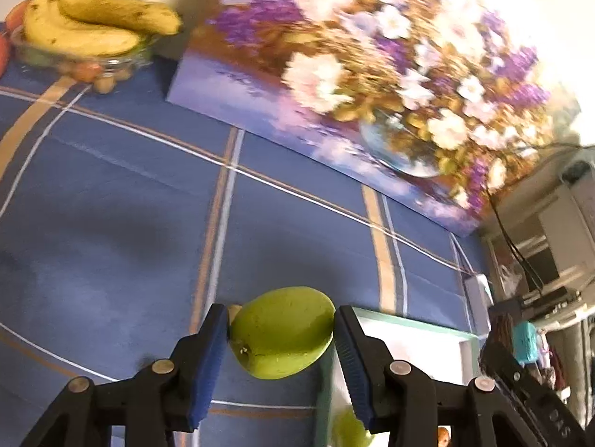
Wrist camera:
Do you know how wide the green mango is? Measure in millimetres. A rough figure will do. 47 millimetres
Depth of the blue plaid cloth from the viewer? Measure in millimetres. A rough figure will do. 204 millimetres
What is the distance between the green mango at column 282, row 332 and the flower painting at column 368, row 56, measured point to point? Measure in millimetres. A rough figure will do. 309 millimetres
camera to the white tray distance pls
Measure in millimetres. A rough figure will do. 324 millimetres
